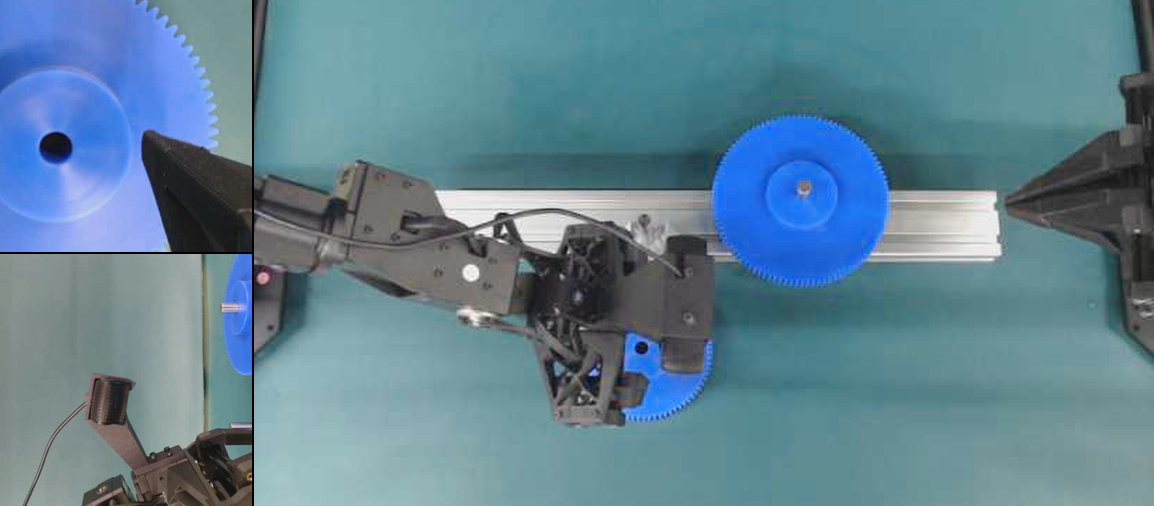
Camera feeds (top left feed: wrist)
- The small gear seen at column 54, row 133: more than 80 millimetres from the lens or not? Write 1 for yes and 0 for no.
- 1
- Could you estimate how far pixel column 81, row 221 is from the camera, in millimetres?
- Somewhere near 188 millimetres.
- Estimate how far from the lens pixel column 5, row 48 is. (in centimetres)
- About 17.4 centimetres from the camera.
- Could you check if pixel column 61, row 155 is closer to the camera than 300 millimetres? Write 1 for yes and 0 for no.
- 1
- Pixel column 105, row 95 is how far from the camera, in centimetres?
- Pixel column 105, row 95 sits about 17.8 centimetres away.
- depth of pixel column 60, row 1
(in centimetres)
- About 17.6 centimetres.
